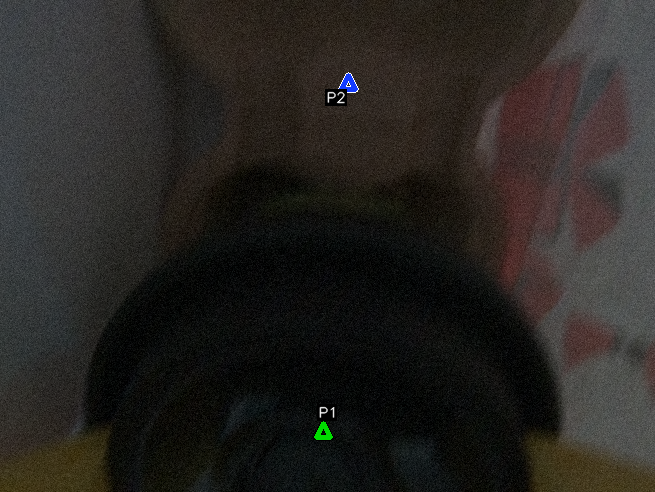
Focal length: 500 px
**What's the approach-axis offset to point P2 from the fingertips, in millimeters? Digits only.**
69

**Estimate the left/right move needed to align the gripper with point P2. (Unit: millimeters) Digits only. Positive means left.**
-7

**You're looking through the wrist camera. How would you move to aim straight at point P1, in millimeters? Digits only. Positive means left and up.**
(-1, 19)

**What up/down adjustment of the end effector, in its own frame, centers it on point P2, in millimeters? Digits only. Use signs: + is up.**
58

